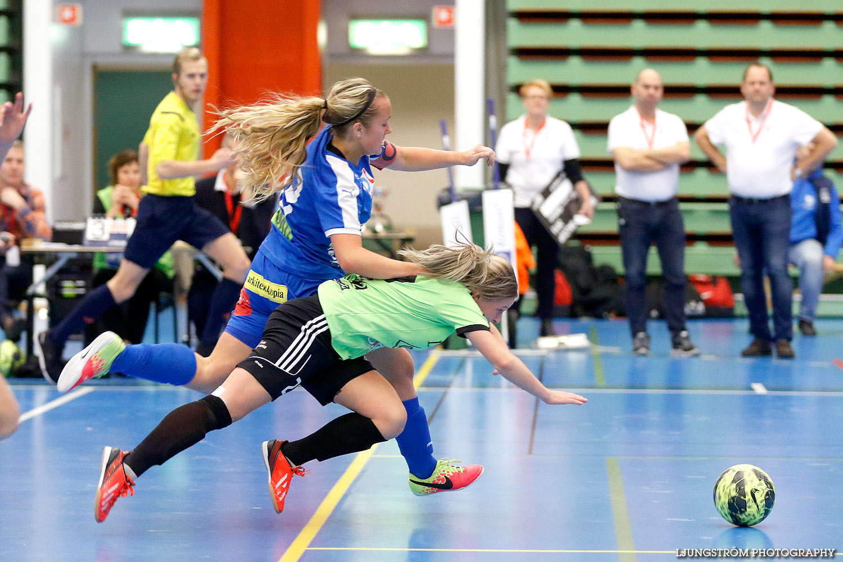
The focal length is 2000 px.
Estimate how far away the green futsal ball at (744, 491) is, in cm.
666.0
